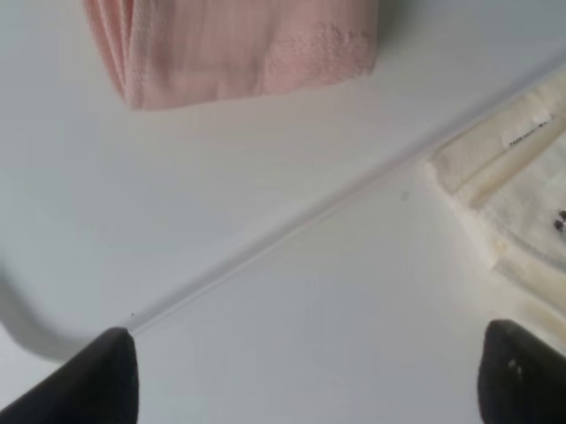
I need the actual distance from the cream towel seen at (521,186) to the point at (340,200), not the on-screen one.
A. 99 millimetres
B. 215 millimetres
A. 99 millimetres

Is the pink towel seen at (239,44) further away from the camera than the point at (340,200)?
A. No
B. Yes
A. No

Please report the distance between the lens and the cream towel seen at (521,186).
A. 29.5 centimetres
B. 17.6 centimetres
A. 29.5 centimetres

